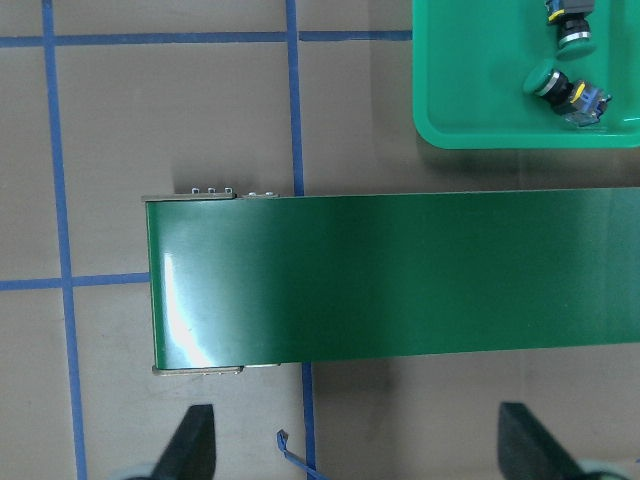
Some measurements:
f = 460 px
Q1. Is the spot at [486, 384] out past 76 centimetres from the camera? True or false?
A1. False

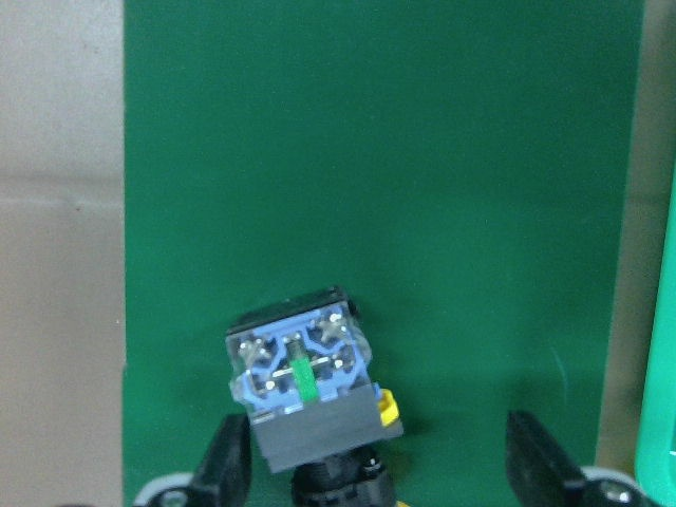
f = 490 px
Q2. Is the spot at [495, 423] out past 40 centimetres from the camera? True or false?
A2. False

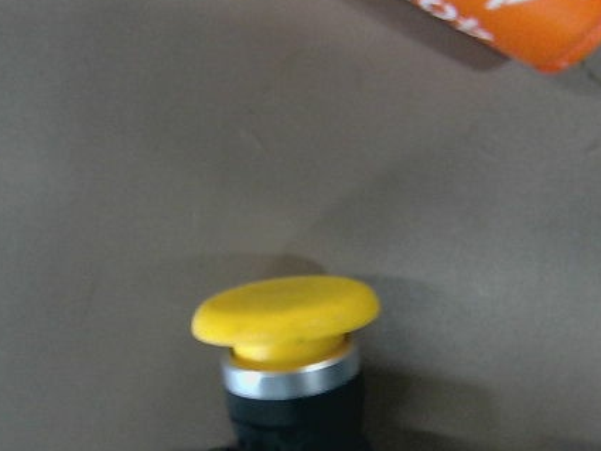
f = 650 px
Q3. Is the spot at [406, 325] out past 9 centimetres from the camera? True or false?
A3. True

